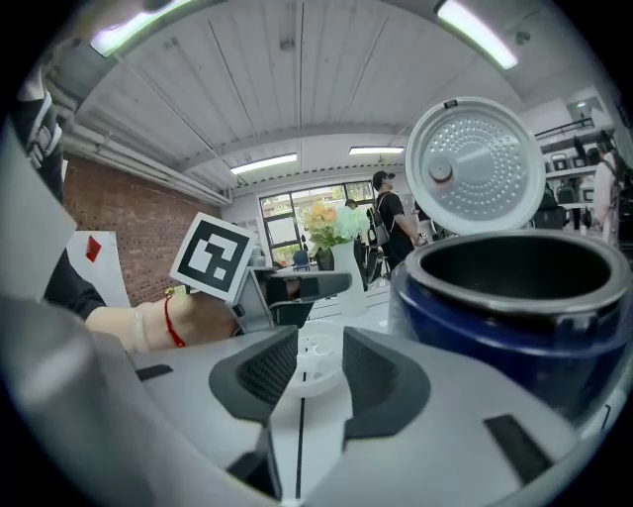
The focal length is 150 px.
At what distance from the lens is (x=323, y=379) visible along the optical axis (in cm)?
23.5

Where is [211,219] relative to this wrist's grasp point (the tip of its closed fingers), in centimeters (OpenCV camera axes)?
(-8.7, -8.3, 0.4)

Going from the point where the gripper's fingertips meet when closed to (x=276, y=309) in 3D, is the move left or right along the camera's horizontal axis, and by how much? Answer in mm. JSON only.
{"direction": "left", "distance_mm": 40}

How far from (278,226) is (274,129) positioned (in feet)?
8.702

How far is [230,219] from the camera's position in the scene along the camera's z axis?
12.149 feet

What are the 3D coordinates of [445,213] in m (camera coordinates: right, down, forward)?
(0.233, -0.075, 0.224)

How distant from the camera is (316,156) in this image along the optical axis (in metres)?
3.062

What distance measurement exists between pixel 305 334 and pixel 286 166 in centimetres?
374.8

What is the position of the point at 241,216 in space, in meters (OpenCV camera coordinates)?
(-2.153, -1.033, 3.759)

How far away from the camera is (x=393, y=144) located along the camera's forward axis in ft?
8.424

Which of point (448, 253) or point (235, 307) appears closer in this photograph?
point (235, 307)

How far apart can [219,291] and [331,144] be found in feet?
11.184

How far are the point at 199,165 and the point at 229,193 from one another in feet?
5.476

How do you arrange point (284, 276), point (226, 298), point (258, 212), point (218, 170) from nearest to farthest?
point (226, 298), point (284, 276), point (218, 170), point (258, 212)

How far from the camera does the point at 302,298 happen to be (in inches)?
5.69

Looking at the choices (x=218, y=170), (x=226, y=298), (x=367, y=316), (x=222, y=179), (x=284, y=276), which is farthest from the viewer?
(x=222, y=179)

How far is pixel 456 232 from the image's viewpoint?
0.208 m

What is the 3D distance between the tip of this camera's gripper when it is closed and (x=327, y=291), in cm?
5.5

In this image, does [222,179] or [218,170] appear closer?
[218,170]

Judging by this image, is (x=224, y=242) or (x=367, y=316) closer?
(x=224, y=242)

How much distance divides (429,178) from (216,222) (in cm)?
34.5

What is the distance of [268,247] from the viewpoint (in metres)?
3.981

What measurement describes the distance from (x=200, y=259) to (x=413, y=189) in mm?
344

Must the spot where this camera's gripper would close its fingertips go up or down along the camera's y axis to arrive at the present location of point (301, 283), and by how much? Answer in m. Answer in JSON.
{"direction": "up", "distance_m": 0.024}

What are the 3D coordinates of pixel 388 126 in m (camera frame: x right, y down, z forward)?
(1.250, -2.351, 2.105)

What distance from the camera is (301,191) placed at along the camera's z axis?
413.0cm

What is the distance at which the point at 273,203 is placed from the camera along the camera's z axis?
161.04 inches
